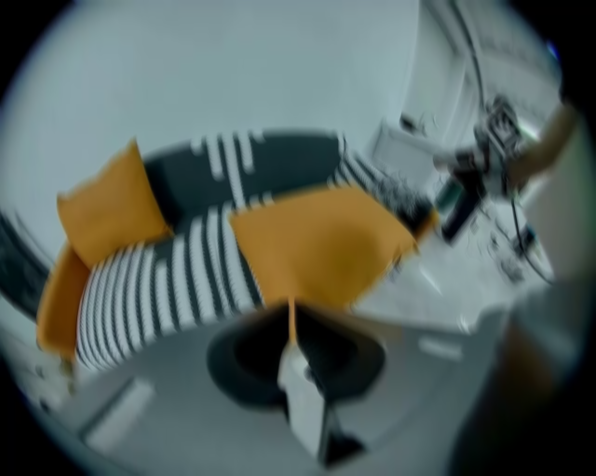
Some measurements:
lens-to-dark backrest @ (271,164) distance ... 603 millimetres
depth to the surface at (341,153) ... 714 millimetres
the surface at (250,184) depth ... 616 millimetres
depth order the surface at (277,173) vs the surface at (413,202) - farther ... the surface at (277,173)
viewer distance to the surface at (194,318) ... 277 millimetres
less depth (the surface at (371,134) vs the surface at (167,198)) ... the surface at (167,198)
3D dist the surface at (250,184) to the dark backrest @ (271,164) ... 135 millimetres
